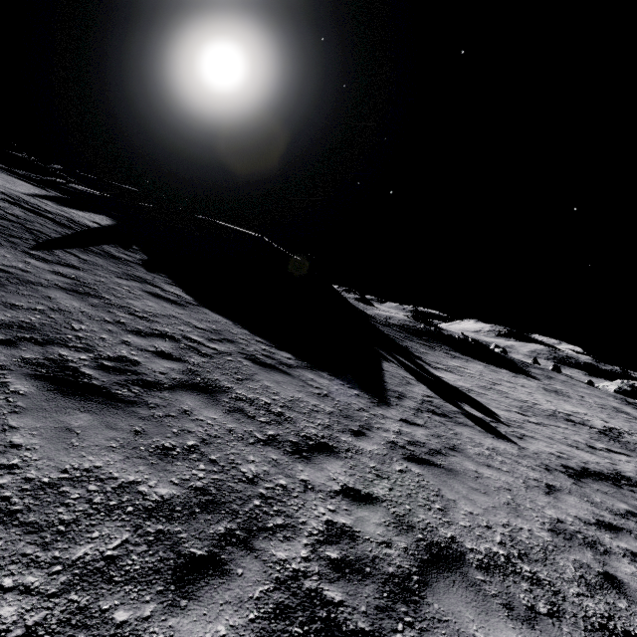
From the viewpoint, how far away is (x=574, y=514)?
6.30 meters

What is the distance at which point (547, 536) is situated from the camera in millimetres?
5105

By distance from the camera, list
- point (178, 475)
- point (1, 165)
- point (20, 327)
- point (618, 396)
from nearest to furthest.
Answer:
point (178, 475), point (20, 327), point (1, 165), point (618, 396)

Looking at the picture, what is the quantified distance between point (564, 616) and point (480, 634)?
1.44 m

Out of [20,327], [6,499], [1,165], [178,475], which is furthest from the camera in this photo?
[1,165]

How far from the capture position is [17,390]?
3594mm

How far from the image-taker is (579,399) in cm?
3031

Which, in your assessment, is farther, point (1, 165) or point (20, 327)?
point (1, 165)

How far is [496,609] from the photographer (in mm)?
3297

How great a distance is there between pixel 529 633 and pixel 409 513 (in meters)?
1.54

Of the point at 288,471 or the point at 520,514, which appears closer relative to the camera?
the point at 288,471

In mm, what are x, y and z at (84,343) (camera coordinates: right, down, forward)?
(-3803, 412, 5168)

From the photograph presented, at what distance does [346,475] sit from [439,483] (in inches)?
76.7

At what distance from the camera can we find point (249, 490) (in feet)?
11.9

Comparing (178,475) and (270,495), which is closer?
(178,475)

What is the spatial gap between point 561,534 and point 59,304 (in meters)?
9.91

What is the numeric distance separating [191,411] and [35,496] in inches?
82.6

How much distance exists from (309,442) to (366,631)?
2.70m

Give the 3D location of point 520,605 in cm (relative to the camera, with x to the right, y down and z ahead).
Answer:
(219, 313, 347)

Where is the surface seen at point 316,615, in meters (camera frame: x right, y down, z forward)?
(-0.02, 2.40, 2.57)

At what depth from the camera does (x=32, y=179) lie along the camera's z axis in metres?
25.2

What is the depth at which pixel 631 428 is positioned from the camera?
71.4ft

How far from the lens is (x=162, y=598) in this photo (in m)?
2.28
